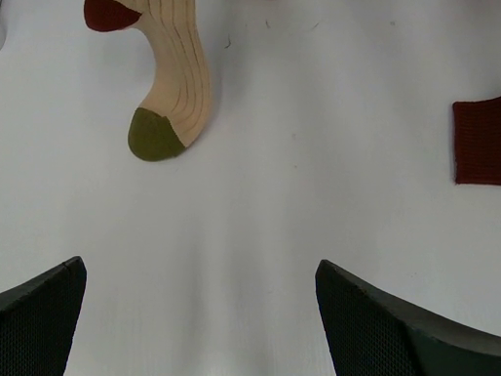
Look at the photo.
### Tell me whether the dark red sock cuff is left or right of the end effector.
Measured against the claw, the dark red sock cuff lies right.

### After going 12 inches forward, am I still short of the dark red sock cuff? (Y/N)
N.

